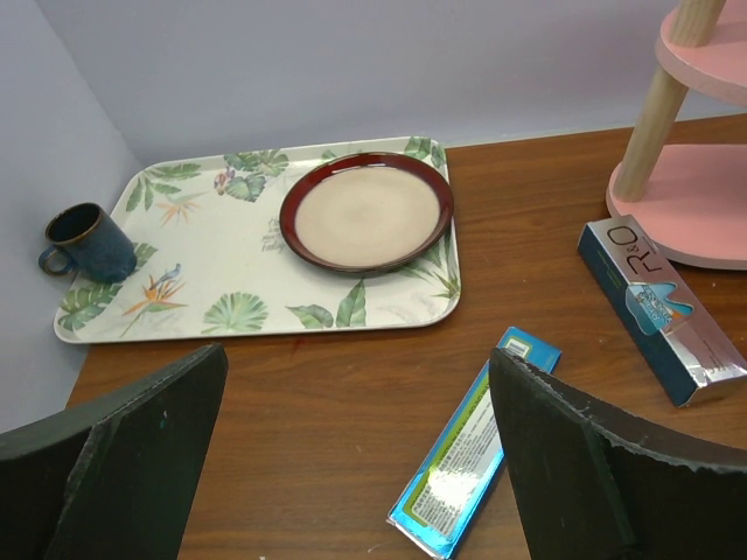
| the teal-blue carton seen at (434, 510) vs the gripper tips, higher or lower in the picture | lower |
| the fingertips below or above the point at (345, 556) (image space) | above |
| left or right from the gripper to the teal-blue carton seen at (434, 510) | right |
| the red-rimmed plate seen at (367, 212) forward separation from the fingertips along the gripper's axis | 345 millimetres |
